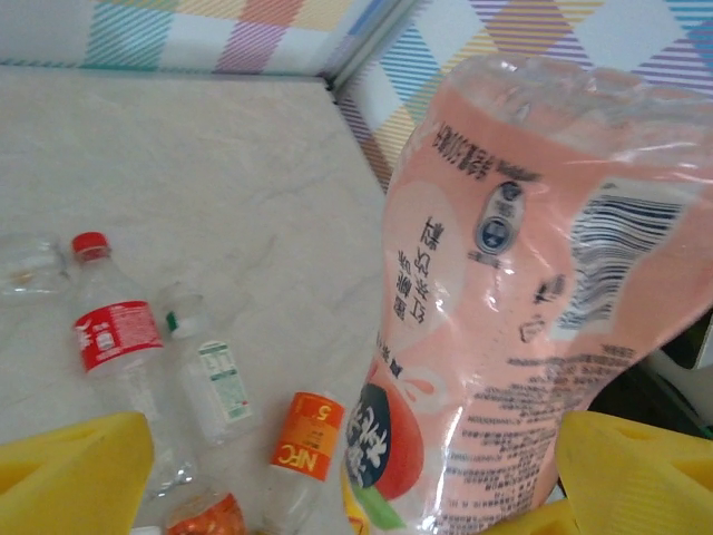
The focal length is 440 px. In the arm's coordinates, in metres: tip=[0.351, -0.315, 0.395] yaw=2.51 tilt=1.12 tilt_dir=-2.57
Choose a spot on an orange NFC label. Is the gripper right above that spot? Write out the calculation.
Orange NFC label: at (308, 440)
Going straight down, the gripper lands at: (77, 505)
Error right in the picture ~ 0.178 m
Error up in the picture ~ 0.060 m
Picture right, in the arm's axes = (cos(yaw), sin(yaw)) = (cos(2.51), sin(2.51)) = (-0.807, 0.590)
Picture up, in the arm's axes = (-sin(yaw), cos(yaw)) = (-0.590, -0.807)
Move = error right * picture right + error up * picture up = 0.178 * (-0.807, 0.590) + 0.060 * (-0.590, -0.807) = (-0.179, 0.057) m
Goal = tip + move = (0.351, -0.315) + (-0.179, 0.057) = (0.172, -0.258) m
Distance to move = sqrt((-0.179)**2 + 0.057**2) = 0.188 m
Lined up (within 0.02 m)? 0.188 >= 0.02, so no
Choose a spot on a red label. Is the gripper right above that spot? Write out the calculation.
Red label: at (117, 329)
Going straight down, the gripper lands at: (77, 505)
Error right in the picture ~ -0.015 m (measured in the arm's xy plane; from this camera angle, the point appears right of the landing spot)
Error up in the picture ~ 0.128 m
Picture right, in the arm's axes = (cos(yaw), sin(yaw)) = (cos(2.51), sin(2.51)) = (-0.807, 0.590)
Picture up, in the arm's axes = (-sin(yaw), cos(yaw)) = (-0.590, -0.807)
Move = error right * picture right + error up * picture up = -0.015 * (-0.807, 0.590) + 0.128 * (-0.590, -0.807) = (-0.063, -0.112) m
Goal = tip + move = (0.351, -0.315) + (-0.063, -0.112) = (0.288, -0.427) m
Distance to move = sqrt((-0.063)**2 + (-0.112)**2) = 0.129 m
Lined up (within 0.02 m)? 0.129 >= 0.02, so no
